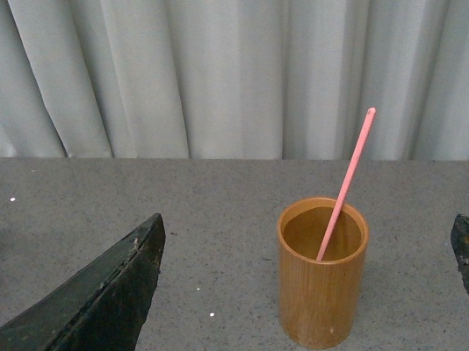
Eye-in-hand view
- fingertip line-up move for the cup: Right by 1.3 inches / down by 7.3 inches
